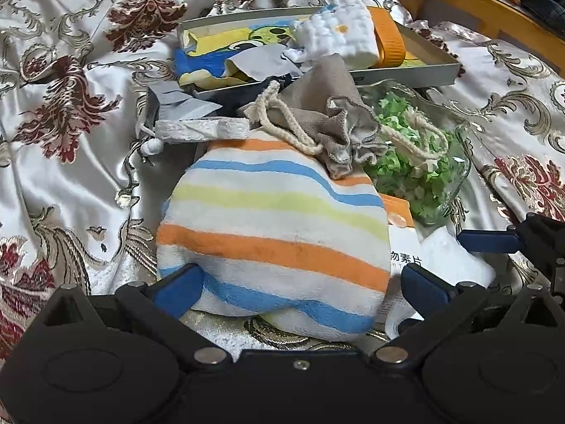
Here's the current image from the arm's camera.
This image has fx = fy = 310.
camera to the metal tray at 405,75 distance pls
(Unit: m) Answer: 0.35 m
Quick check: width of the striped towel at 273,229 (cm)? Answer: 11 cm
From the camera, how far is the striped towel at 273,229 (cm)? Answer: 14 cm
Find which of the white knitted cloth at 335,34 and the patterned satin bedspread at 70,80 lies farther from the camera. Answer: the white knitted cloth
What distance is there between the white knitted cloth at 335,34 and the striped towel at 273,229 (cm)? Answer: 30 cm
